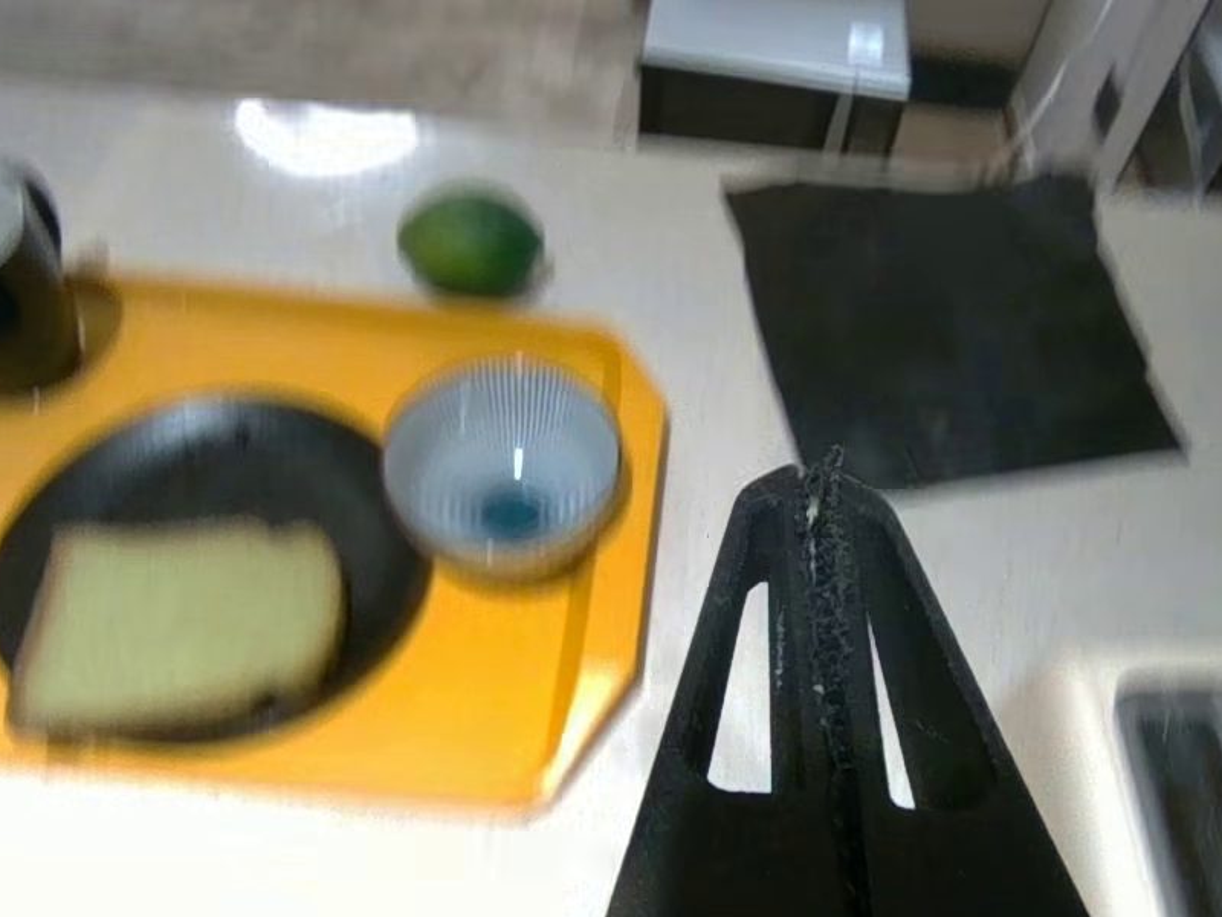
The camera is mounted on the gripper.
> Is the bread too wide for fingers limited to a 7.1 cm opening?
yep
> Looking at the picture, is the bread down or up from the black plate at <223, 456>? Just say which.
down
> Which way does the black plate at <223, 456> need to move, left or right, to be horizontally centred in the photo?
right
